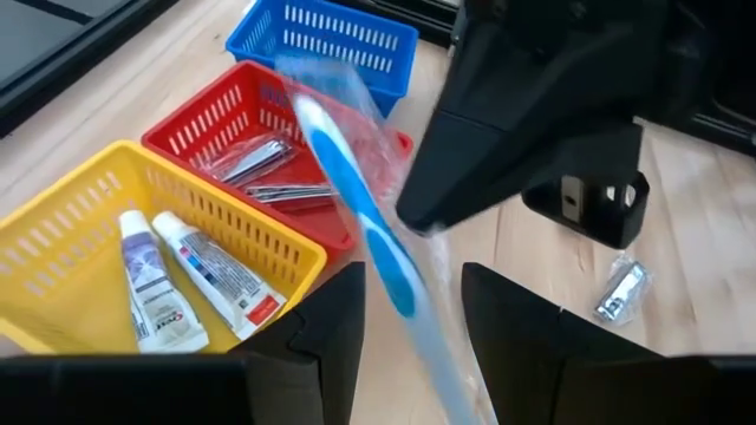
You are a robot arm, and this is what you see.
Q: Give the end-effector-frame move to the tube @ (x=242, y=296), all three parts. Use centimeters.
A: 9.9 cm to the left, then 7.7 cm down, then 11.5 cm forward
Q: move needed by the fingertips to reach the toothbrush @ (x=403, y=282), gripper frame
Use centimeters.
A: 0.4 cm to the left, then 0.0 cm down, then 0.1 cm forward
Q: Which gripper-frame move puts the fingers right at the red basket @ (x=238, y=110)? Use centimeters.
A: 12.7 cm to the left, then 3.0 cm up, then 22.2 cm forward
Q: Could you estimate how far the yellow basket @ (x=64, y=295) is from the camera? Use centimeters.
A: 22.9 cm
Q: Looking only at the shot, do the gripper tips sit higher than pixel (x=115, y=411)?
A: yes
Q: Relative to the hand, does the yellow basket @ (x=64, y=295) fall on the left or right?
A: left
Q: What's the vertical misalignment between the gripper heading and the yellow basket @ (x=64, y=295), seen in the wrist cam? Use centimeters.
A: 6.8 cm down
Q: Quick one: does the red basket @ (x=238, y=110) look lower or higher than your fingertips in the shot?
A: higher
